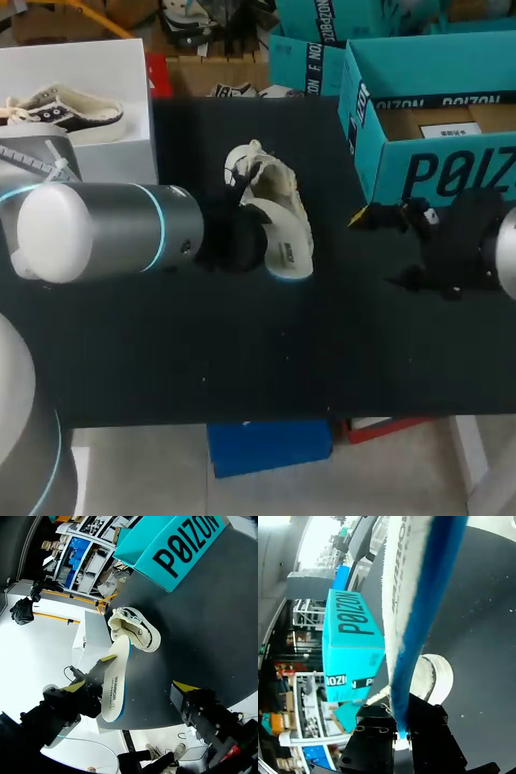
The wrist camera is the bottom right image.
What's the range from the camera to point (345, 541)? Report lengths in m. About 3.06 m.
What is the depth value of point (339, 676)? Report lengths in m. About 0.36 m.
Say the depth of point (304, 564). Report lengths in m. About 3.56 m.
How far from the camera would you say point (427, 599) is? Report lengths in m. About 0.04 m.
